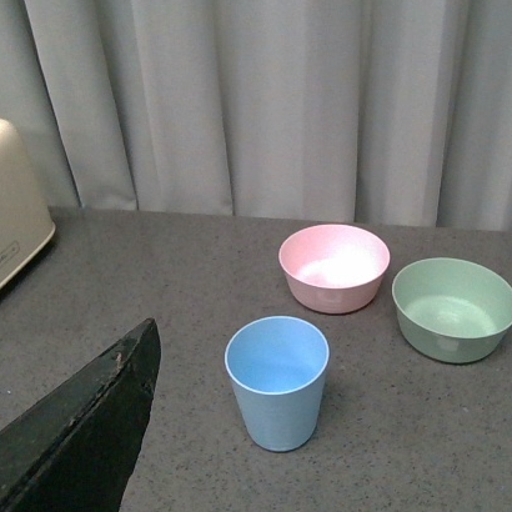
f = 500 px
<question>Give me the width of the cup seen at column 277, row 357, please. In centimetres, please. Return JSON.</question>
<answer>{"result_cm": 7.1}</answer>
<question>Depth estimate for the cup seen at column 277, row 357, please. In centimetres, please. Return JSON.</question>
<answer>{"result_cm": 41.1}</answer>
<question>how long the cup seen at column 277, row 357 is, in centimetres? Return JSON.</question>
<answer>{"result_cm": 10.1}</answer>
